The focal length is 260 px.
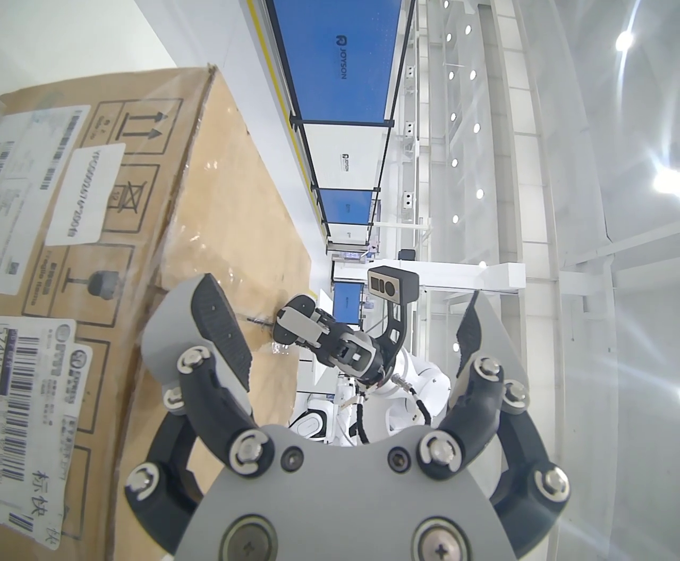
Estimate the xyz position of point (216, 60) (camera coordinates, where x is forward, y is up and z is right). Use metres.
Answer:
(1.378, 1.270, -0.759)

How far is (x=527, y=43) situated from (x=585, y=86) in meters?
1.908

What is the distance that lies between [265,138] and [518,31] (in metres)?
6.059

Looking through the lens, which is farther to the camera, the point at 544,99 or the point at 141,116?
the point at 544,99

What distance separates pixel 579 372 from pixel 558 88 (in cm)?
479.3

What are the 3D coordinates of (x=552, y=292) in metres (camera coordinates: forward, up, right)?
(4.495, -0.223, 3.716)

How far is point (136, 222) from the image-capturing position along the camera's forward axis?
0.332 feet

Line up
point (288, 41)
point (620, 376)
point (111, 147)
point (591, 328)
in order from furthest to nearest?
point (591, 328), point (620, 376), point (288, 41), point (111, 147)

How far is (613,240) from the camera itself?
11.000 ft

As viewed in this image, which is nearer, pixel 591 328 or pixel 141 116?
pixel 141 116

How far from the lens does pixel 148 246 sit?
99 millimetres

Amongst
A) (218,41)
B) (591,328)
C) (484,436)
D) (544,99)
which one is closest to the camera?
(484,436)

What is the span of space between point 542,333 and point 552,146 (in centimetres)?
332.5

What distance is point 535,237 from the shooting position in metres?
4.497

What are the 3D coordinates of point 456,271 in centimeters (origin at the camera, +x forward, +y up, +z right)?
(536.5, 20.4, 230.2)

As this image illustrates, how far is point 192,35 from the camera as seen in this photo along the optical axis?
3.768 feet

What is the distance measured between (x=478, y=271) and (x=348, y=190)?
10.773 feet

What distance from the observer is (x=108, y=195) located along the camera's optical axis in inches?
4.12

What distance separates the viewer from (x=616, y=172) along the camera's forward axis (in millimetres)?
3212

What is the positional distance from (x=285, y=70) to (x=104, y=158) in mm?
2861

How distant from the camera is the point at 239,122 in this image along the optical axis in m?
0.152

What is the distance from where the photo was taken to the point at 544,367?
421.0 cm

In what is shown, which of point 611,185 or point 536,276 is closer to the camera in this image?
point 611,185
